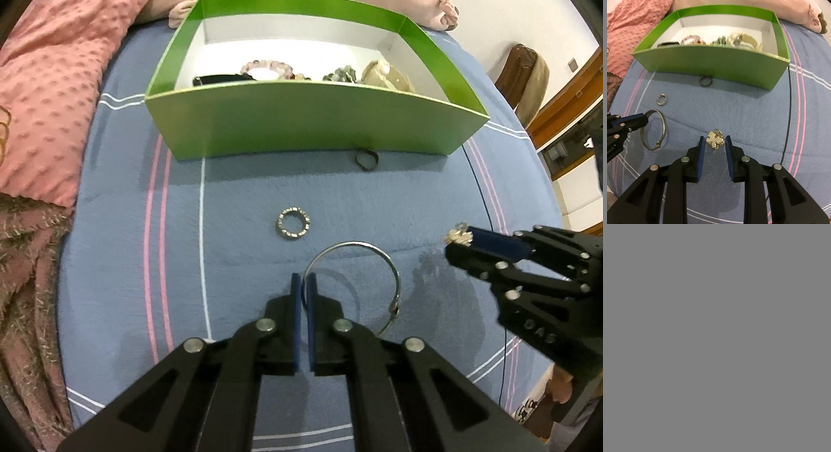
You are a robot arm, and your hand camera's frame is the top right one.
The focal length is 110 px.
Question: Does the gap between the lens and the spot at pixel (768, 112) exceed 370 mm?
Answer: No.

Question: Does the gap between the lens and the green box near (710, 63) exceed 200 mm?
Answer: No.

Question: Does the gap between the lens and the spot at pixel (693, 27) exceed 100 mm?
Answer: Yes.

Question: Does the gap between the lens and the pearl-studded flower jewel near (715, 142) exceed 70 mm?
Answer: Yes.

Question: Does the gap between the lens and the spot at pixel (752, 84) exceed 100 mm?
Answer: Yes.

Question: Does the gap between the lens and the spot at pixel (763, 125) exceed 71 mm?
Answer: Yes.

